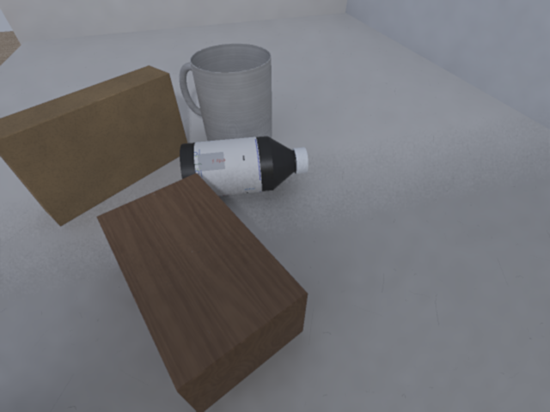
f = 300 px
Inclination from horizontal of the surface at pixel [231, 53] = 90°
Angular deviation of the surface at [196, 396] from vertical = 0°
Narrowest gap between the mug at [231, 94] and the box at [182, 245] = 118 millimeters
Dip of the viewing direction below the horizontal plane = 46°
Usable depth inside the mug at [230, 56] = 106 millimeters
